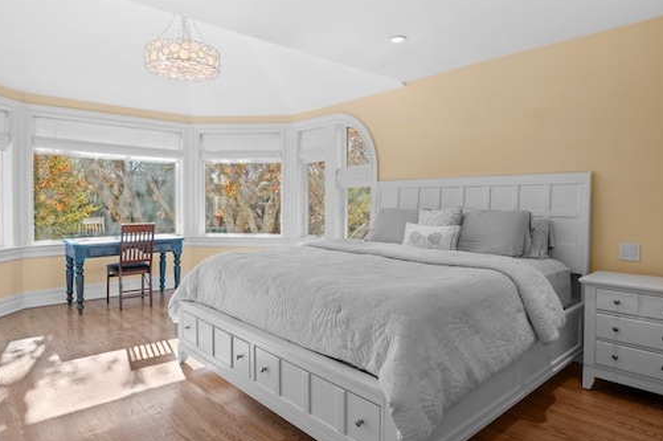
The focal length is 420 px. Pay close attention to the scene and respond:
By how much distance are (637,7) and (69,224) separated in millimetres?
5640

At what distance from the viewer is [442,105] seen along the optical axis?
406 centimetres

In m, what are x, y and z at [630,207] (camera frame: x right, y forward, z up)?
(2.06, 3.04, 0.10)

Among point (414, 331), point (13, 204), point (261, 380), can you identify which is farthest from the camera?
point (13, 204)

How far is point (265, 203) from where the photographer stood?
580 cm

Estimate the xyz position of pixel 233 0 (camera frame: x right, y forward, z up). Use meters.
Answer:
(-0.60, 2.51, 1.34)

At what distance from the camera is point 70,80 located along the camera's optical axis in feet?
14.6

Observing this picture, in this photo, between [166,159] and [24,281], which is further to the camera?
[166,159]

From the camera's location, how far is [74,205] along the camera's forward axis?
16.1ft

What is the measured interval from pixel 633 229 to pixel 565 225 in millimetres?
407

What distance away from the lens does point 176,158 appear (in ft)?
18.4

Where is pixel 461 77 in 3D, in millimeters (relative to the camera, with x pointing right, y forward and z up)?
(1178, 3897, 1308)

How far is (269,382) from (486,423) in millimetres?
1102

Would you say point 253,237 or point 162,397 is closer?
point 162,397

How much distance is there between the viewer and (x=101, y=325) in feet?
12.9

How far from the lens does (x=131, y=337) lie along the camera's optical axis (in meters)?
3.61

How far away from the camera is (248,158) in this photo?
225 inches

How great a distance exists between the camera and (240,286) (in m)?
2.57

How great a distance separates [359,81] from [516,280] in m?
2.96

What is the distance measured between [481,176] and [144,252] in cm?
362

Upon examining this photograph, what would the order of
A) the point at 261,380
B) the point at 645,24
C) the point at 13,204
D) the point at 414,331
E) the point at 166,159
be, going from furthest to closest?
the point at 166,159, the point at 13,204, the point at 645,24, the point at 261,380, the point at 414,331

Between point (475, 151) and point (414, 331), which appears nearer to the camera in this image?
point (414, 331)

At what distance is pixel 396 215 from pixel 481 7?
177 centimetres
